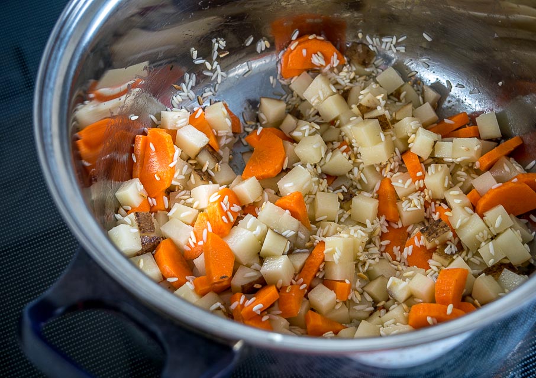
Distance from camera: which is greater, the orange carrot piece seen at (432, 312) or the point at (315, 175)?
Options: the orange carrot piece seen at (432, 312) | the point at (315, 175)
the point at (315, 175)
Find the distance between the diced potato cube seen at (243, 245) and the camera.
Options: 33 cm | 18 cm | 10 cm | 5 cm
33 cm
Report the point-to-point distance between the orange carrot piece seen at (432, 312) and the diced potato cube seen at (243, 245).
Options: 8 cm | 13 cm
8 cm
Could you estimate how far the point at (99, 31) is from the camera?
Options: 5 cm | 32 cm | 17 cm | 9 cm
32 cm
